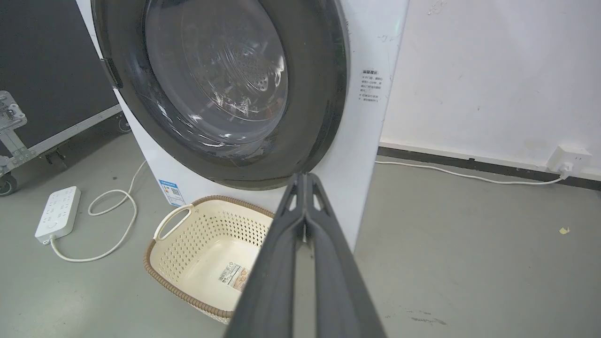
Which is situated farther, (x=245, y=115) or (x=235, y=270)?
(x=235, y=270)

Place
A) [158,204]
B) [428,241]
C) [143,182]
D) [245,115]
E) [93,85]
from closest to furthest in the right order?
[245,115] < [428,241] < [158,204] < [143,182] < [93,85]

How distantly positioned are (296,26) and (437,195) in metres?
0.772

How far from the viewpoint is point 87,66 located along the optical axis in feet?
3.159

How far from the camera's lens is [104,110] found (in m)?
1.084

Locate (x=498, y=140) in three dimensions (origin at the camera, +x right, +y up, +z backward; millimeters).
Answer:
(738, 98, -821)

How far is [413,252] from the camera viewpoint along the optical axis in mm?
644

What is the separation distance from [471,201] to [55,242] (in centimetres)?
138.5

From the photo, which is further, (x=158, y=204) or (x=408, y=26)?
(x=158, y=204)

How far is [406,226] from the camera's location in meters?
0.715

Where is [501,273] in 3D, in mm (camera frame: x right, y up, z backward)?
(537, -281, -581)

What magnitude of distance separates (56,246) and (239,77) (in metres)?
0.801

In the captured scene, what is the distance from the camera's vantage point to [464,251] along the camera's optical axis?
0.638 metres

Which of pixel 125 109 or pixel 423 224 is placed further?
pixel 423 224

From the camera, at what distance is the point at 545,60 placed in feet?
2.137

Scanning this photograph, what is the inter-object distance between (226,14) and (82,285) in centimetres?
75.9

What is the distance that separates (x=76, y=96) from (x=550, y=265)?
5.829 feet

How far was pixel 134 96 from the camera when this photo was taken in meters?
0.481

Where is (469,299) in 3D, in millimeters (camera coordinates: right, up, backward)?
(414, -320, -537)

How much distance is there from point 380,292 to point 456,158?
2.121ft

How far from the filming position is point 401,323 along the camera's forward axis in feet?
1.667

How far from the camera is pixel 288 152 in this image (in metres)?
0.412

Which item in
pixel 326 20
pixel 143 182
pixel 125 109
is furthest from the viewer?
pixel 143 182
